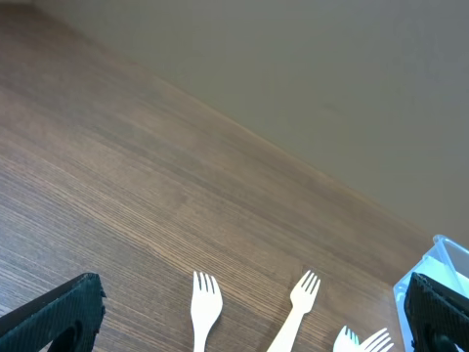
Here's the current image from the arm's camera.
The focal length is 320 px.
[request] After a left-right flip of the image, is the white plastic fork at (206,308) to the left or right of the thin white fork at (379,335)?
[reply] right
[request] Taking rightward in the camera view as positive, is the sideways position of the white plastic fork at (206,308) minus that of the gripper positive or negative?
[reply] negative
